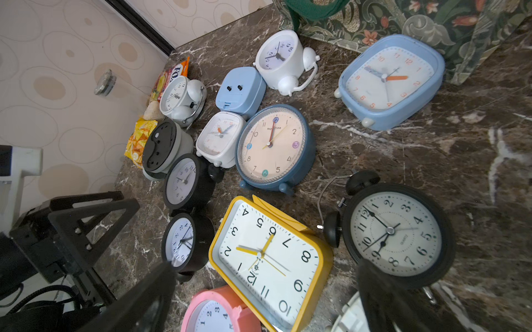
**Going from the top of the image toward the bottom, which do you get to later: the yellow square clock at (270, 257) or the round blue-rimmed clock at (276, 147)?**
the yellow square clock

**From the camera's view, is the claim 'the yellow square clock at (270, 257) is not right of the light blue clock at (390, 81)' mistaken?**
no

**Which side of the light blue clock at (390, 81), left or right, should a spoon go if it must sit between the light blue clock at (390, 81) and the round blue-rimmed clock at (276, 147) in the picture?**
left

**If your eyes travel up the frame, which of the light blue clock at (390, 81) or the yellow square clock at (270, 257) is the final one they meet?**
the light blue clock

